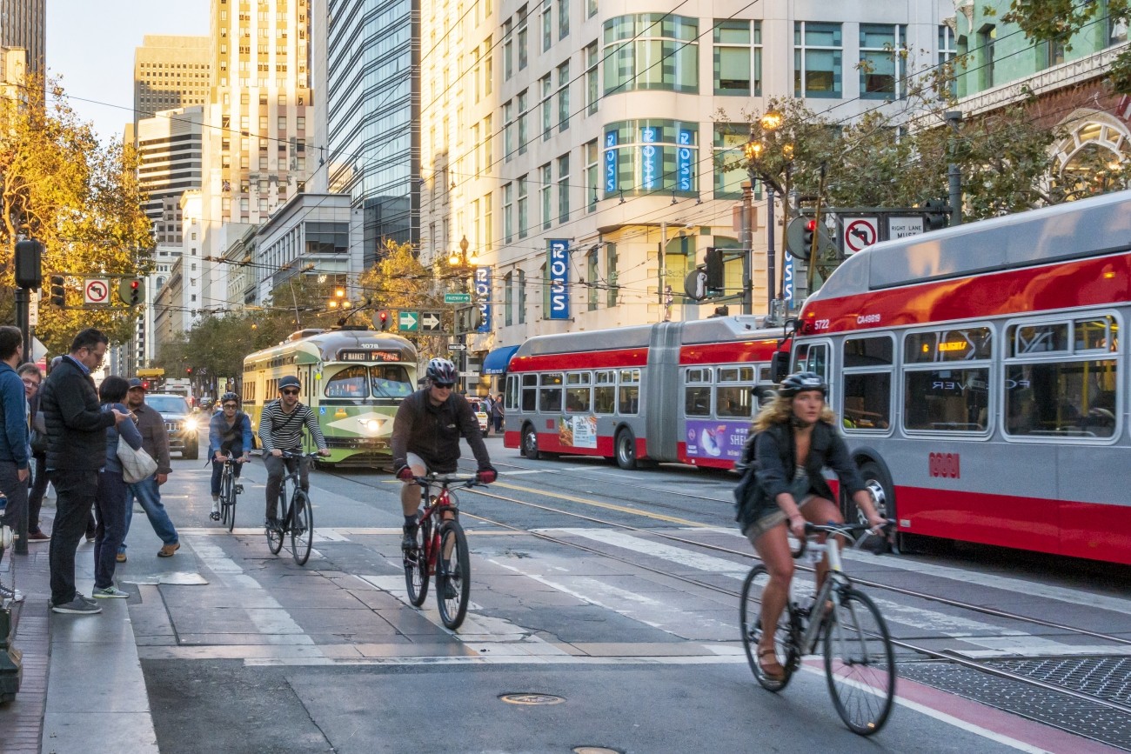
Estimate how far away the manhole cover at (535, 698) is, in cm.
736.3
